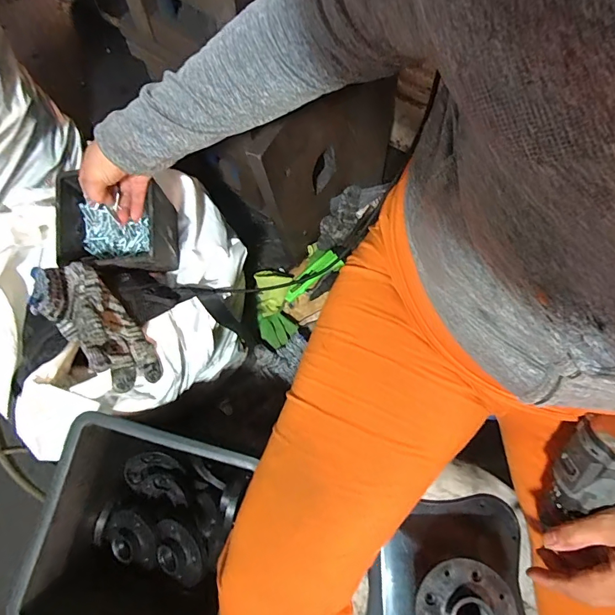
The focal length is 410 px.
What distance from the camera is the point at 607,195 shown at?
16.7cm

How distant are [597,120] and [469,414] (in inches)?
13.38

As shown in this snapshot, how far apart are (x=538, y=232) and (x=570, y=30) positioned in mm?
86

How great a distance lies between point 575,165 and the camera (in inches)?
6.67

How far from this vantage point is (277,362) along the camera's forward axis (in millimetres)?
758

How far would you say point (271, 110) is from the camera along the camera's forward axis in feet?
1.305

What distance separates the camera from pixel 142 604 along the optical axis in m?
0.590

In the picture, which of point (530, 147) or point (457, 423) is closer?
point (530, 147)

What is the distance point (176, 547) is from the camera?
57.7 centimetres

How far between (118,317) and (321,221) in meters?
0.427

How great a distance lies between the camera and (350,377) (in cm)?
40.9

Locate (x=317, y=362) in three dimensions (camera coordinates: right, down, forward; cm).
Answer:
(1.0, 5.8, 42.6)

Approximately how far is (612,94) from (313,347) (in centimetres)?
33.3

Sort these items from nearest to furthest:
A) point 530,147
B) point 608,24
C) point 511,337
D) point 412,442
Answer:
1. point 608,24
2. point 530,147
3. point 511,337
4. point 412,442

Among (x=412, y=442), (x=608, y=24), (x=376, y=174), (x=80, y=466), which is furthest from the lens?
(x=376, y=174)

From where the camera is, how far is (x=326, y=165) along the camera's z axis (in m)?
0.729

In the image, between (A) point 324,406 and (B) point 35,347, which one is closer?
(A) point 324,406

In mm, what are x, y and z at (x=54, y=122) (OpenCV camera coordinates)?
(-472, -346, 746)

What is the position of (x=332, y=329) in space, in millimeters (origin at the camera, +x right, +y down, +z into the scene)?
(27, 24, 441)

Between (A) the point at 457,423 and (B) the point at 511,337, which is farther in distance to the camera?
(A) the point at 457,423

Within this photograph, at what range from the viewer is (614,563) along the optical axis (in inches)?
13.24

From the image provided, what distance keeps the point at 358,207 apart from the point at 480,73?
653 mm

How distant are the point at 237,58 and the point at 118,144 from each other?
0.520 ft
